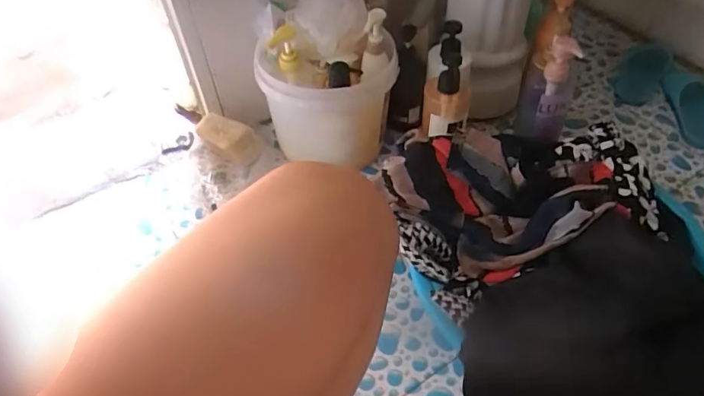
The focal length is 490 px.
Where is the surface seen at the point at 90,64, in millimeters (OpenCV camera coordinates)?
(-736, -379, 1423)

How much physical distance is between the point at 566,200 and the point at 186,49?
2.100 feet

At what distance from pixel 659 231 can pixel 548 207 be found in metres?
0.167

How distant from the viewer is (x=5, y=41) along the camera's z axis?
56.86 inches

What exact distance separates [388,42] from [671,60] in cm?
73.4

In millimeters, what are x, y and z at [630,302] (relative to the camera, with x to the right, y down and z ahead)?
(304, 114, 518)

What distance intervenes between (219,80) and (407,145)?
1.506 feet

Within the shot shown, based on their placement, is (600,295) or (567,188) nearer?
(600,295)

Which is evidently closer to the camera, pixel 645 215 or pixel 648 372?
pixel 648 372

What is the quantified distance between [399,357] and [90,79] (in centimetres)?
118.3

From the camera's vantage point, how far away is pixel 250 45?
0.848 metres

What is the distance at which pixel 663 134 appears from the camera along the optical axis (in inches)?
38.74

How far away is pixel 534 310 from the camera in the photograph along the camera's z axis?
55.7 cm

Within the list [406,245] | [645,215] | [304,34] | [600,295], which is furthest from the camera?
[304,34]

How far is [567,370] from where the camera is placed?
51.2cm

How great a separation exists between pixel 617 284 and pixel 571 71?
28.48 inches

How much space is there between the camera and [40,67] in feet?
4.624

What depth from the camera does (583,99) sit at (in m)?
1.061

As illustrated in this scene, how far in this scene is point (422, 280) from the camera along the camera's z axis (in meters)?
0.636

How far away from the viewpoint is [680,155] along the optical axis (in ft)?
3.123

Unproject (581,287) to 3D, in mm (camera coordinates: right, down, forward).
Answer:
(261, 102, 541)

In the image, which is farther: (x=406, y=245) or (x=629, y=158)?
(x=629, y=158)

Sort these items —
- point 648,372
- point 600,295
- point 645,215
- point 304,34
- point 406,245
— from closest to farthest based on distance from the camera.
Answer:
point 648,372, point 600,295, point 406,245, point 645,215, point 304,34
